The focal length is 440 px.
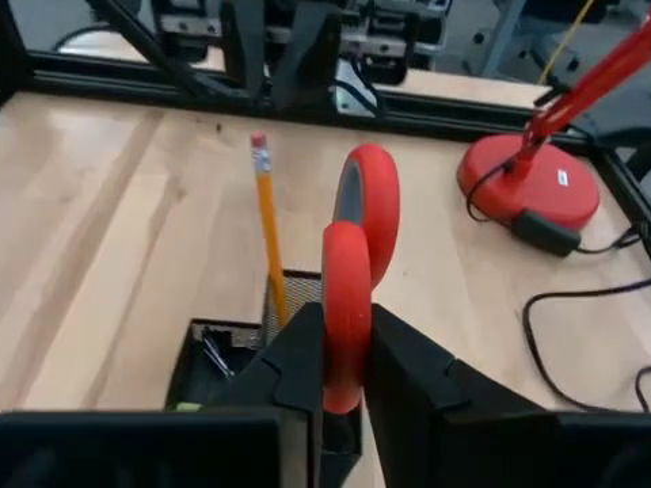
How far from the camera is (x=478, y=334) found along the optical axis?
36.5 centimetres

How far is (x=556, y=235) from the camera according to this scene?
0.43 m

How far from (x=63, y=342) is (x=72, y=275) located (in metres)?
0.06

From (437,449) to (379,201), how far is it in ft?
0.20

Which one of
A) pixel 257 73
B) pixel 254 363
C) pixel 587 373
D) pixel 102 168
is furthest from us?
pixel 102 168

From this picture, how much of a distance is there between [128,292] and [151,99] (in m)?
0.28

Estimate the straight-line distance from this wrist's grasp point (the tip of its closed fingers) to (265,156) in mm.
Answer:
110

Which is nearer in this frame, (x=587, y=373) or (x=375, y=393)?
(x=375, y=393)

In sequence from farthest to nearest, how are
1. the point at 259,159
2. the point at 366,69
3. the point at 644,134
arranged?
the point at 644,134 > the point at 366,69 > the point at 259,159

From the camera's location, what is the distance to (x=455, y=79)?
0.65 m

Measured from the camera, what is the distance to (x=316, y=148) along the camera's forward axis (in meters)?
0.50

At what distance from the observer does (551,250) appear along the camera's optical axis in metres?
0.44

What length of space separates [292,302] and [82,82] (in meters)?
0.43

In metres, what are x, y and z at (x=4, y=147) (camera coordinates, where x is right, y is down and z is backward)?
(-0.336, -0.102, -0.432)

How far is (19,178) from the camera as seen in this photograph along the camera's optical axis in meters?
0.40

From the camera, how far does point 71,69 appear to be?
1.705 feet

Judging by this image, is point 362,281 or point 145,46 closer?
point 362,281

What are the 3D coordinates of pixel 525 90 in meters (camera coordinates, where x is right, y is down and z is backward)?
(0.290, -0.225, -0.655)

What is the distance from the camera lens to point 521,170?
1.514ft

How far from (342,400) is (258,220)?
33.3 cm

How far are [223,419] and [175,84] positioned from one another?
1.801ft

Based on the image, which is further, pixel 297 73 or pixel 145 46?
pixel 145 46

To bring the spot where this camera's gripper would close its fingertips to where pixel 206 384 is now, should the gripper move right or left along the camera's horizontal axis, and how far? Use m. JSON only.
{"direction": "left", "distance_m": 0.084}

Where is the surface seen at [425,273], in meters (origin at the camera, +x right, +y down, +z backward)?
(0.089, 0.026, -0.401)

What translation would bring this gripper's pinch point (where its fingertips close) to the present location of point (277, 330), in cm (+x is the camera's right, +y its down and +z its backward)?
(-3.1, 3.0, -13.9)

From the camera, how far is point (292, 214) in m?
0.43

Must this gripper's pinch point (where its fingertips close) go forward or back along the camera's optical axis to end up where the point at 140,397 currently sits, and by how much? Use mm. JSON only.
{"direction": "forward", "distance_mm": 177}
